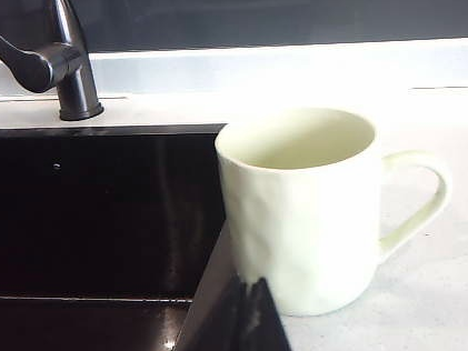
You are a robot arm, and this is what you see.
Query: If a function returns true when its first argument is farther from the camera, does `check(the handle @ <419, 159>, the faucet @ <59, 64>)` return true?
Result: no
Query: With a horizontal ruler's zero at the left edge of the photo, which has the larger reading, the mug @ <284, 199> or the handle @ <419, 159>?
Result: the handle
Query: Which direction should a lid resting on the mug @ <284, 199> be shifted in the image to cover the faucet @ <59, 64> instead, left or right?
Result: left
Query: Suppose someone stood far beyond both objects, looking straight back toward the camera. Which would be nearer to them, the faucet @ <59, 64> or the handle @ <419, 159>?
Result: the faucet
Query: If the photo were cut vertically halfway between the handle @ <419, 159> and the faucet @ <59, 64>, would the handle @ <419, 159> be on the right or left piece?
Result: right
